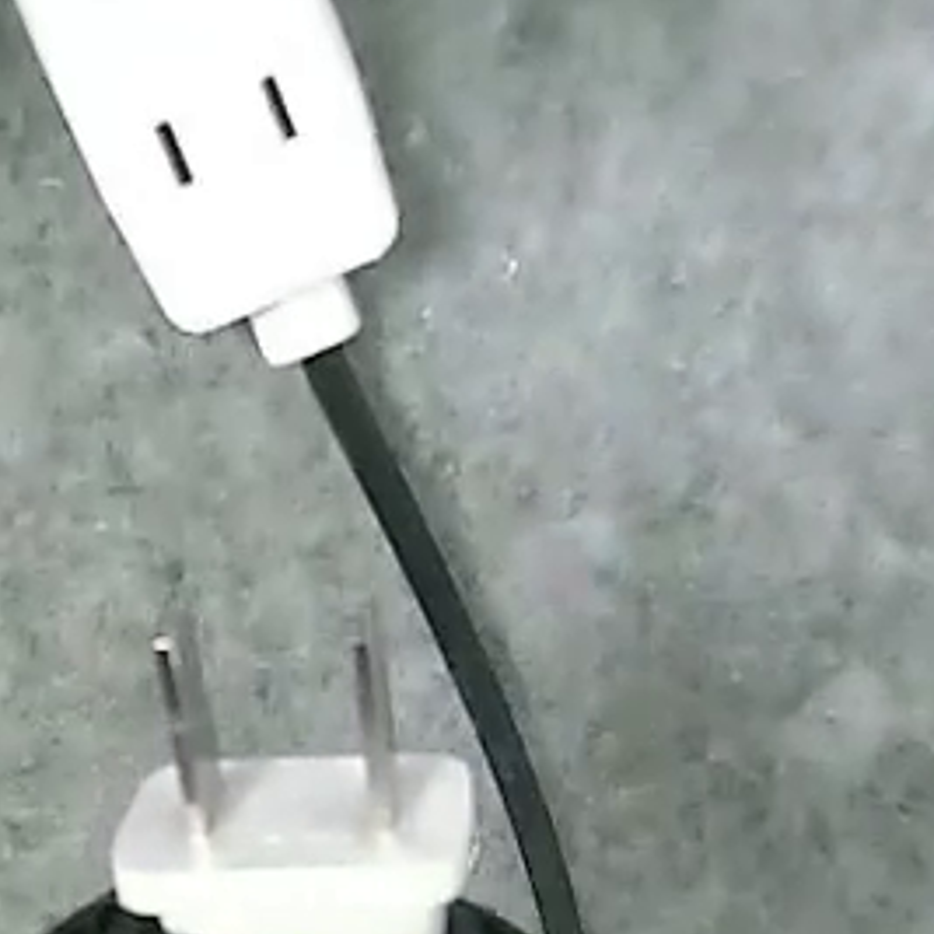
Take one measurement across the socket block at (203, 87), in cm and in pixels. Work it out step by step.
Physical size ≈ 3.1 cm
Opposite edges: (78, 143), (341, 28)
Apparent size = sqrt((341 - 78)^2 + (143 - 28)^2) = 287 px
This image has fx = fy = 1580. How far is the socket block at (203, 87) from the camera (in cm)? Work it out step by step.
Depth = focal length * physical size / apparent size = 1580 * 3.1 / 287 = 17.1 cm
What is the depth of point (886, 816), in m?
0.229
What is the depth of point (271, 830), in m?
0.126
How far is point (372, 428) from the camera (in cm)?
20.4
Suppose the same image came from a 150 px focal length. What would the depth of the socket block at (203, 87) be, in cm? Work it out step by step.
Depth = focal length * physical size / apparent size = 150 * 3.1 / 287 = 1.6 cm
